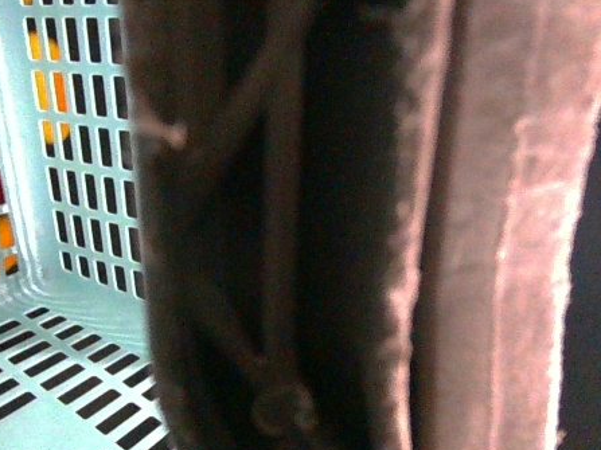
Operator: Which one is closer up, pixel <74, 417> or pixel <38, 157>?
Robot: Pixel <74, 417>.
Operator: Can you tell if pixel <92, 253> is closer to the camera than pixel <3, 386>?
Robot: No.
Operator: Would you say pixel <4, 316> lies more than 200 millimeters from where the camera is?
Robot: Yes.
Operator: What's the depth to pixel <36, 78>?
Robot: Roughly 304 millimeters.
